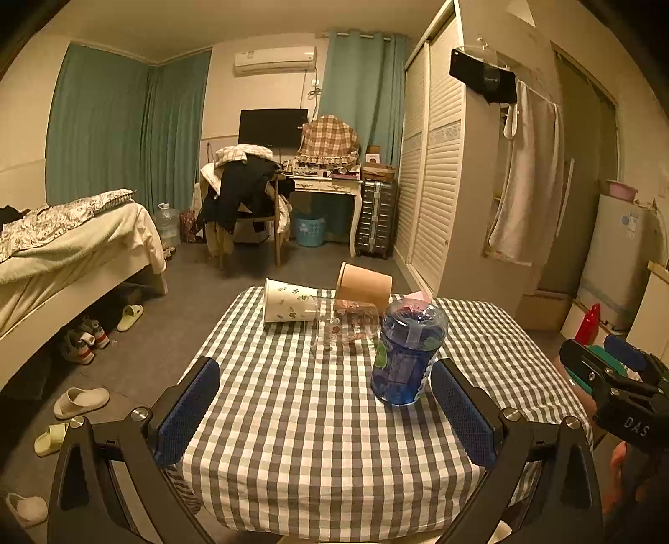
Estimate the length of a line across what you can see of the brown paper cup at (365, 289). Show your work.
Physical size ≈ 8.7 cm
Edges: (337, 281), (389, 297)
Size in the image = √((389 - 337)² + (297 - 281)²) = 54 px
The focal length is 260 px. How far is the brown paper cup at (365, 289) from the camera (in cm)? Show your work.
Depth = focal length × physical size / size in the image = 260 × 8.7 / 54 = 41.9 cm
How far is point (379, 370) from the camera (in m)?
0.265
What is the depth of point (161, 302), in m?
1.346
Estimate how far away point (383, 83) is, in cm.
197.2
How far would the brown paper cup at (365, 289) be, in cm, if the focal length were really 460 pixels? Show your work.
Depth = focal length × physical size / size in the image = 460 × 8.7 / 54 = 74.1 cm
